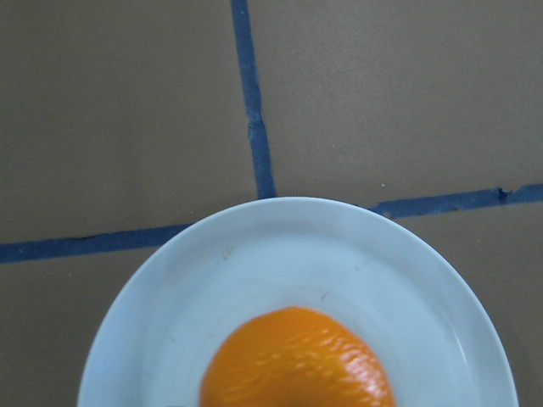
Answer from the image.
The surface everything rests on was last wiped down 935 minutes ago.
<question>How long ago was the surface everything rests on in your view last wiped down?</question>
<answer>It was last wiped down 935 minutes ago.</answer>
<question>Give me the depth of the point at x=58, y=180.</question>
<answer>0.207 metres</answer>
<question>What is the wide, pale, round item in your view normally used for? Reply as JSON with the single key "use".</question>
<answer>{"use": "holding or serving food"}</answer>
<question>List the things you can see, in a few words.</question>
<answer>Plate, rounded orange object, blue tape, grey-brown surface</answer>
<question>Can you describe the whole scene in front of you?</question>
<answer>A pale, round plate sits on a grey-brown surface with a rounded, bright orange object on it. Strips of blue tape run across the surface behind the plate. The plate and the orange object are both cut off by the bottom of the view.</answer>
